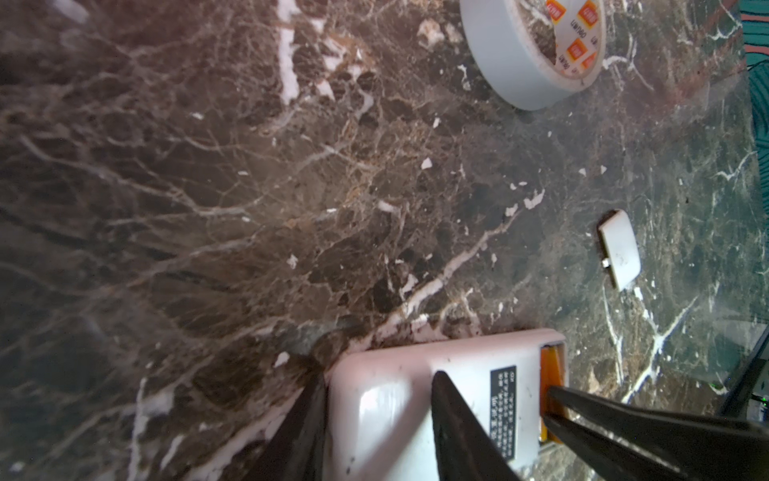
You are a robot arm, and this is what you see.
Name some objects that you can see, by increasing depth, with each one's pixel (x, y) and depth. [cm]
white plastic battery cover: [379, 428], 8.8 cm
white tape roll: [500, 42], 12.8 cm

